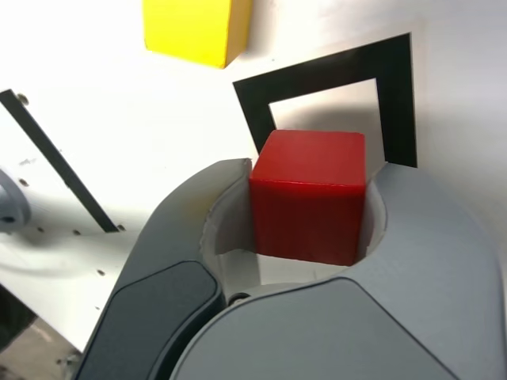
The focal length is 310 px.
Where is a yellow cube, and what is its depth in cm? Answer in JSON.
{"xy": [204, 32], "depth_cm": 13.4}
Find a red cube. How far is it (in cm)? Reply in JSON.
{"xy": [309, 176], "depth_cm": 10.5}
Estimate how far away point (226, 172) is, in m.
0.107
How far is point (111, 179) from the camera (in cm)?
26.5
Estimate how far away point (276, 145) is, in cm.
12.5
